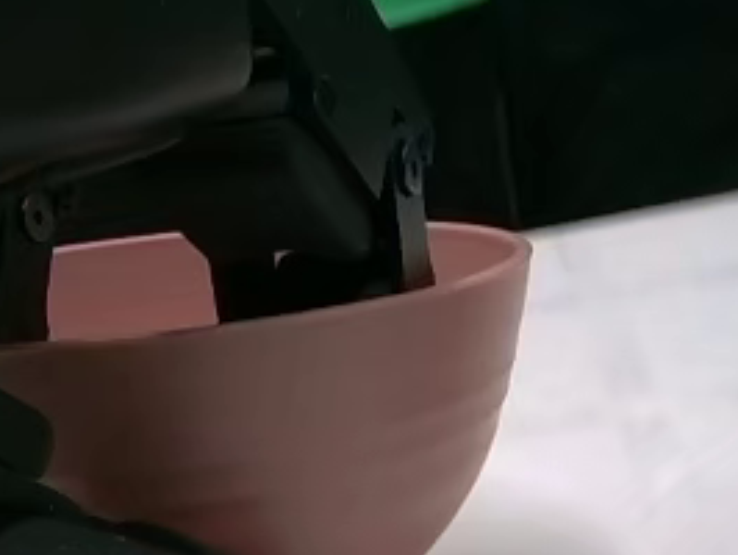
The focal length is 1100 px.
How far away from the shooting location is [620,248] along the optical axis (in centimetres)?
43.8

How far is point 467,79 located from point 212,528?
25.61 inches

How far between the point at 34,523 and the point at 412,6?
67.7 centimetres

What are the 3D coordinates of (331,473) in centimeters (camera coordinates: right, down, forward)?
(-0.5, 2.4, 13.1)

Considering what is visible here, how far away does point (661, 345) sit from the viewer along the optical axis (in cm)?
33.9

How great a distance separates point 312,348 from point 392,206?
2.5 centimetres

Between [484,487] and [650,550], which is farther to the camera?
[484,487]

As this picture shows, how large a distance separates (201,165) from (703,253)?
0.316 m

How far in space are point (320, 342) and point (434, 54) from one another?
0.645m

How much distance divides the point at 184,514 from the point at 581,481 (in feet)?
0.525

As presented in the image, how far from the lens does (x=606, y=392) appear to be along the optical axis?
313mm

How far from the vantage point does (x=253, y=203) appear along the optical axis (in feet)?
0.432

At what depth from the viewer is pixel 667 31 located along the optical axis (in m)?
0.754

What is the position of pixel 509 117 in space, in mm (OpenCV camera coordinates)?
(91, -104, 753)

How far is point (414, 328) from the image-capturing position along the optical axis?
133 millimetres

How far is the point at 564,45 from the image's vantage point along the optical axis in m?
0.759

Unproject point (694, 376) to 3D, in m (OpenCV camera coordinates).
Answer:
(0.090, 0.028, 0.314)

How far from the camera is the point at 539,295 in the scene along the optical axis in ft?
1.323

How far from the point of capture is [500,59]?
742mm
